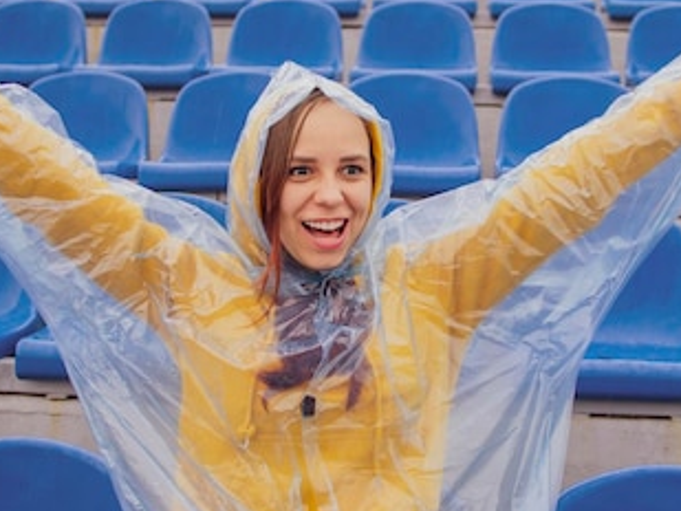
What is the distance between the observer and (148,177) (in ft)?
9.01

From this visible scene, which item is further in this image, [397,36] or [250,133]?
[397,36]

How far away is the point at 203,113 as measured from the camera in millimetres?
3115

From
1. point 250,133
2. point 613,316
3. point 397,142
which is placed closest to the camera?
point 250,133

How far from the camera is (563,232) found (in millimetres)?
1204

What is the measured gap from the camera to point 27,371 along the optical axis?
2107 mm

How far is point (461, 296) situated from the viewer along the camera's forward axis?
121 centimetres

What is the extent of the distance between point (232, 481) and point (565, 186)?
0.48 m

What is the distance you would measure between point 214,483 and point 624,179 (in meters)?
0.55

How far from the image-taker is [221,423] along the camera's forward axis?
1165 millimetres

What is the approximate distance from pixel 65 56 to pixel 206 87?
83 cm

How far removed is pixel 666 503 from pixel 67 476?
0.83 m

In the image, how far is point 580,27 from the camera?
3631 millimetres

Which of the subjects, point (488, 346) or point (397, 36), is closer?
point (488, 346)

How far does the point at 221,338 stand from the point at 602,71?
2.63 metres

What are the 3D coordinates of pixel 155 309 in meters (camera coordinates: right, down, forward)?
(-0.20, 0.06, 1.20)

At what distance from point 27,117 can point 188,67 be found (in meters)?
2.26

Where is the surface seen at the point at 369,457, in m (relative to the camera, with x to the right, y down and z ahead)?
(0.03, 0.21, 1.16)

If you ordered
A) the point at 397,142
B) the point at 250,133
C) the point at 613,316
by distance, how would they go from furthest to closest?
the point at 397,142 → the point at 613,316 → the point at 250,133

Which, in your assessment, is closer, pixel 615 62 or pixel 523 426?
pixel 523 426

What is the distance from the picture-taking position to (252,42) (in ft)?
12.1

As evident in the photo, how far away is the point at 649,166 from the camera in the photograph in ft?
3.95

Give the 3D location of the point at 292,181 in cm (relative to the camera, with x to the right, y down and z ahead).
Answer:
(-5, -8, 115)
